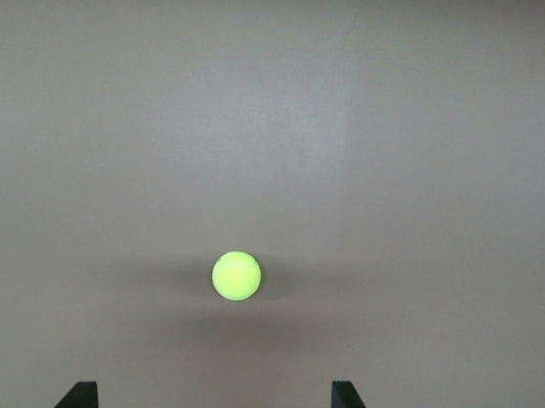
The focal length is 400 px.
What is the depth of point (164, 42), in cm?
52.0
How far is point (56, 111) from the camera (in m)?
0.541
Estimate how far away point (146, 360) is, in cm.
59.3
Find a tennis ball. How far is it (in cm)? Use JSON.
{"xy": [236, 270], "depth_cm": 45.6}
